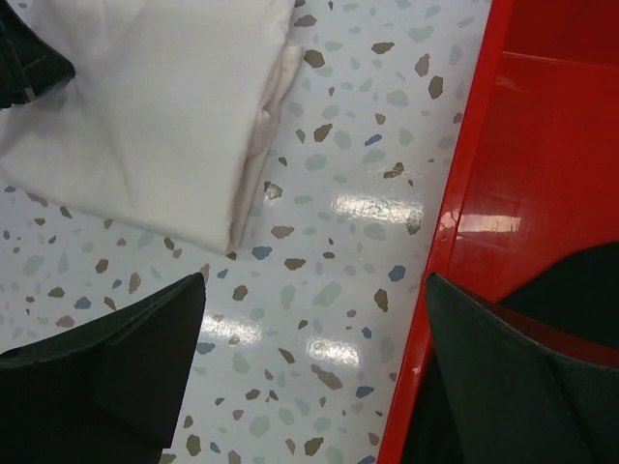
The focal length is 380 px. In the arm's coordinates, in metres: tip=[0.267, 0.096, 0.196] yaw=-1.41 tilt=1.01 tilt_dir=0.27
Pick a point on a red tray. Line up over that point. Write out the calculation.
Red tray: at (532, 198)
Spot straight below the gripper: (353, 284)
Offset right in the image ~ 0.146 m
Offset up in the image ~ 0.069 m
Image right, in the arm's axes = (cos(yaw), sin(yaw)) = (cos(-1.41), sin(-1.41)) = (0.160, -0.987)
Image up, in the arm's axes = (-sin(yaw), cos(yaw)) = (0.987, 0.160)
Move = offset right * image right + offset up * image up = 0.146 * (0.160, -0.987) + 0.069 * (0.987, 0.160) = (0.091, -0.133) m
New position = tip + move = (0.267, 0.096) + (0.091, -0.133) = (0.358, -0.037) m
Distance to move = sqrt(0.091**2 + (-0.133)**2) = 0.161 m
Lined up to begin with (within 0.02 m)? 0.161 >= 0.02, so no
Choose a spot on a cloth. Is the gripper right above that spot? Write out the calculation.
Cloth: at (153, 142)
Spot straight below the gripper: (353, 284)
Offset right in the image ~ -0.180 m
Offset up in the image ~ 0.128 m
Image right, in the arm's axes = (cos(yaw), sin(yaw)) = (cos(-1.41), sin(-1.41)) = (0.160, -0.987)
Image up, in the arm's axes = (-sin(yaw), cos(yaw)) = (0.987, 0.160)
Move = offset right * image right + offset up * image up = -0.180 * (0.160, -0.987) + 0.128 * (0.987, 0.160) = (0.098, 0.198) m
New position = tip + move = (0.267, 0.096) + (0.098, 0.198) = (0.365, 0.294) m
Distance to move = sqrt(0.098**2 + 0.198**2) = 0.221 m
Lined up (within 0.02 m)? 0.221 >= 0.02, so no
